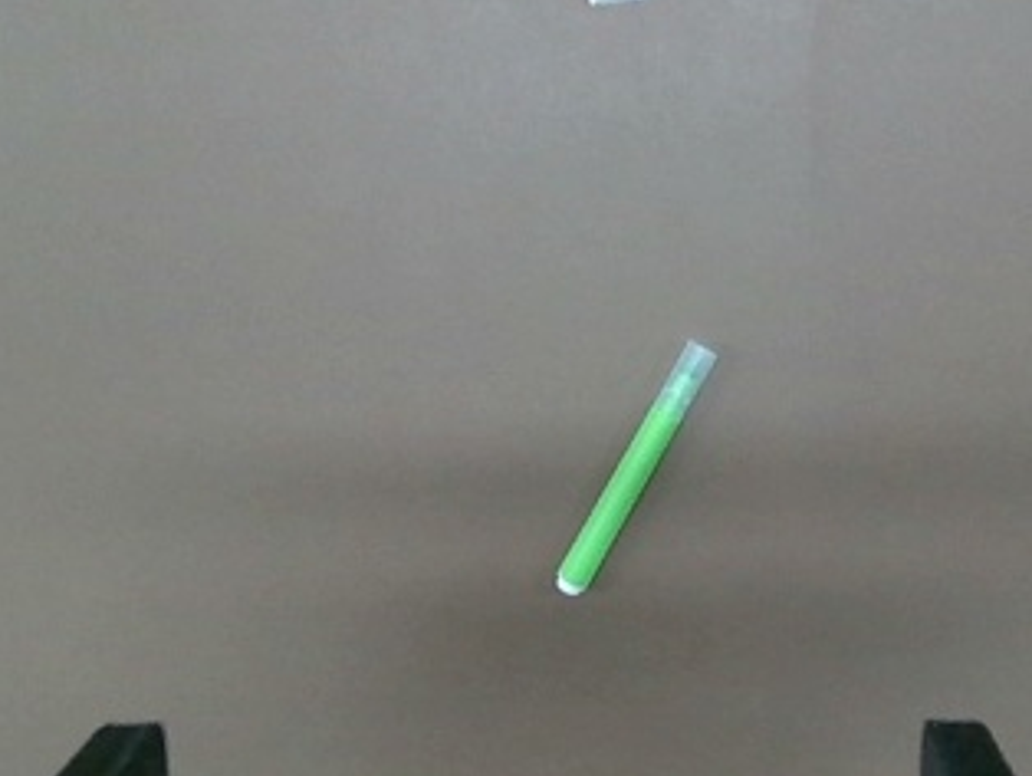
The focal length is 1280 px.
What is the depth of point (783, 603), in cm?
59.6
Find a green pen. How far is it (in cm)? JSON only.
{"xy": [695, 366], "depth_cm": 58.4}
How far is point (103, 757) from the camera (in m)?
0.139
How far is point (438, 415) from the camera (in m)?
0.591
